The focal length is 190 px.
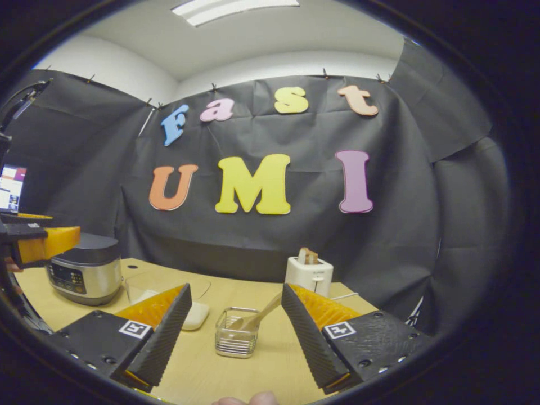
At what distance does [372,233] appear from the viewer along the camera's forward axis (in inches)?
27.90

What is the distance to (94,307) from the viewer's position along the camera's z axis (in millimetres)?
234

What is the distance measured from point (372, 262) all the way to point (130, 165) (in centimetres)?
164.5

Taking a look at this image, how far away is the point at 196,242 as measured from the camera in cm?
81.8

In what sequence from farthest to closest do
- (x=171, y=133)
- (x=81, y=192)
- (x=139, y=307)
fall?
(x=171, y=133), (x=81, y=192), (x=139, y=307)

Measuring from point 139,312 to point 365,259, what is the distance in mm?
839

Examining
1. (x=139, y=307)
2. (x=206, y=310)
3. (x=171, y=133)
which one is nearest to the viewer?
(x=139, y=307)

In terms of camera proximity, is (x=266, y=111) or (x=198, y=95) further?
(x=198, y=95)

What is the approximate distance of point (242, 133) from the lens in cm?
94.6

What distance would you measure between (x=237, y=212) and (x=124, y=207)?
32.22 inches

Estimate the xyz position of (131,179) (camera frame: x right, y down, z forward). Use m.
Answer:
(-0.923, -0.211, 0.996)

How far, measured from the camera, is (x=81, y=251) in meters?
0.237

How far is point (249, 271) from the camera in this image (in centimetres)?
77.8

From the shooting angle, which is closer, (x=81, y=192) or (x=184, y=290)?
(x=184, y=290)

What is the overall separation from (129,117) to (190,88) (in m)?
1.239

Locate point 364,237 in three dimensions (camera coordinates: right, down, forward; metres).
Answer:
(0.415, 0.154, 0.714)

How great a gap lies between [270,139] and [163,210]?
72.3 centimetres

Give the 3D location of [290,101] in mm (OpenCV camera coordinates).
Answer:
(152, -673, 939)

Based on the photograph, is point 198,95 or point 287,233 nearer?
point 287,233

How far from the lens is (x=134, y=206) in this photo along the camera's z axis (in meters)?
0.929

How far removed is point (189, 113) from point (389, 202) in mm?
1391

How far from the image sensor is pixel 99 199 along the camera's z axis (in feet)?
2.739

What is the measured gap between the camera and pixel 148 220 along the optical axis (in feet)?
2.933
